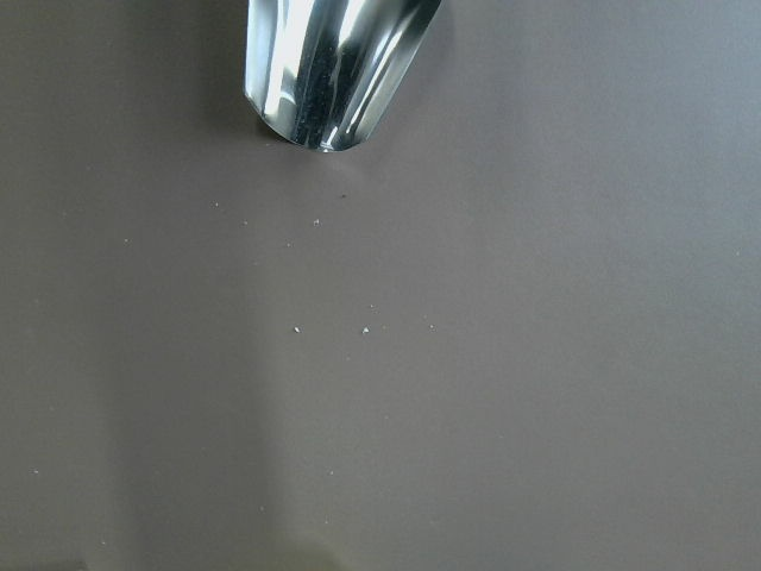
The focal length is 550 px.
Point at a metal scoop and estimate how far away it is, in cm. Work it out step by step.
Position in the image: (327, 66)
Edges: (244, 76), (403, 76)
Apparent size = 403 − 244 = 159 px
True size ≈ 8.2 cm
Distance = focal length × true size / apparent size = 550 × 8.2 / 159 = 28.4 cm
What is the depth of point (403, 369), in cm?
32.4
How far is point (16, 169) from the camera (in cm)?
30.3
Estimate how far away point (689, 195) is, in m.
0.322
